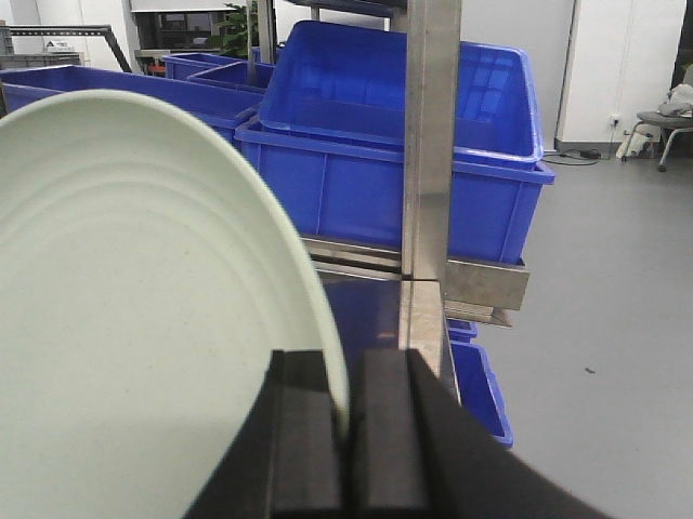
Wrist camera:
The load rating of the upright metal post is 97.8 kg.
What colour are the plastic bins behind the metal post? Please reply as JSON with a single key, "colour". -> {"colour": "blue"}
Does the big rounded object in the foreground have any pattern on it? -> No, its surface looks plain and smooth, with no obvious pattern.
Measure how much further back point (279, 243) is relative to point (326, 470). Give it in inches. -> 2.1
Say the depth of point (435, 261). Give it in inches. -> 30.0
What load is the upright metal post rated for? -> 97.8 kg
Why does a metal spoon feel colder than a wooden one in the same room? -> Metal conducts heat away from your hand faster than wood does, so it feels colder even at the same temperature.
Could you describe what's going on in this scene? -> A large, pale, rounded object fills the left foreground, with blurry dark shapes along the bottom edge. Behind it, blue plastic bins sit around a metal frame in an indoor space with a grey floor. White walls, some greenery and part of a stool can be seen further back.
